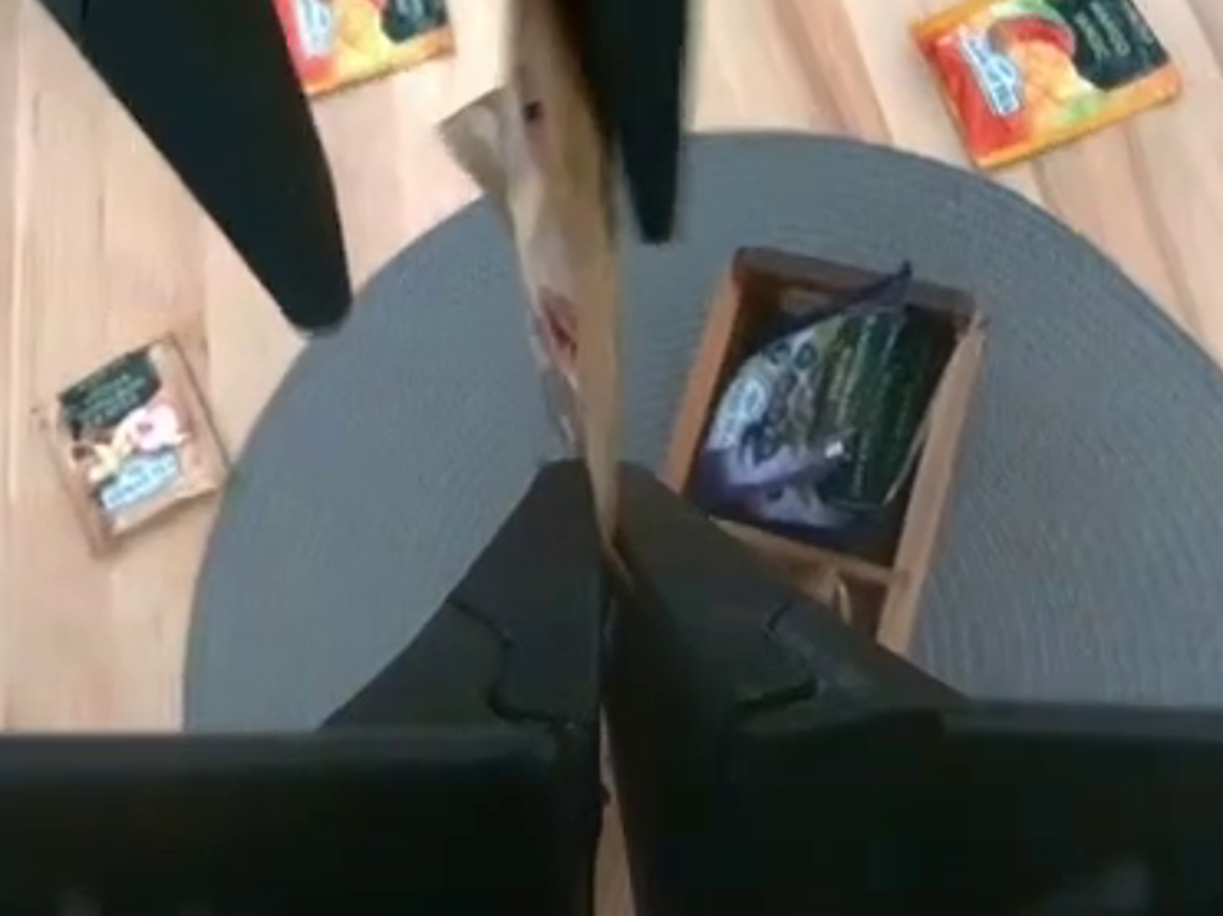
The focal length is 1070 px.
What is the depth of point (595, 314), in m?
0.101
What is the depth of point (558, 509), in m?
0.092
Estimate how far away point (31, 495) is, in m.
0.433
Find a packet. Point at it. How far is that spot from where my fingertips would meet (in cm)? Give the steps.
Where the fingertips would meet: pixel (592, 511), depth ≈ 10.9 cm
Packet: pixel (1049, 60), depth ≈ 38.4 cm
Ahead = object depth - fingertip depth = 38.4 - 10.9 = 27.5 cm
Right of the fingertips ≈ 19.3 cm
Down from the fingertips ≈ -11.6 cm
Total distance = √(ahead² + right² + down²) = √(27.5² + 19.3² + (-11.6)²) = 35.5 cm
